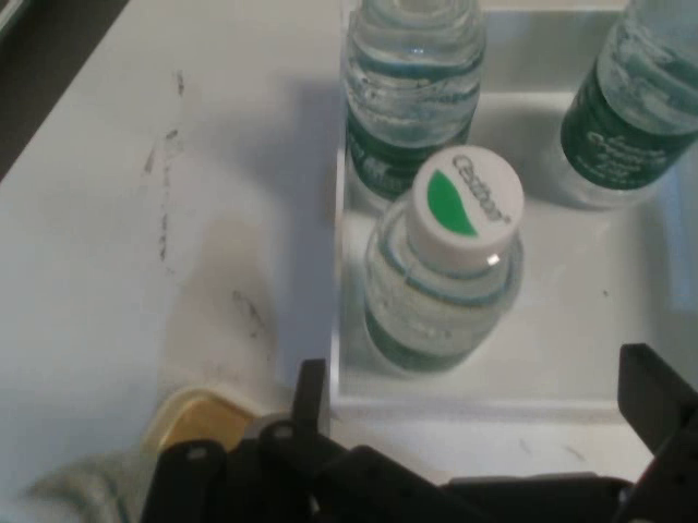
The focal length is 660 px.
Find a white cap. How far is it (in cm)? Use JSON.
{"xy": [466, 196], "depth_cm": 18.6}
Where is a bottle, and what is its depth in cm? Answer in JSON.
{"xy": [444, 253], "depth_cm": 19.3}
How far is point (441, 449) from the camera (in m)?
0.34
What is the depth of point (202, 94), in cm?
41.3
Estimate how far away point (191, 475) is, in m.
0.11
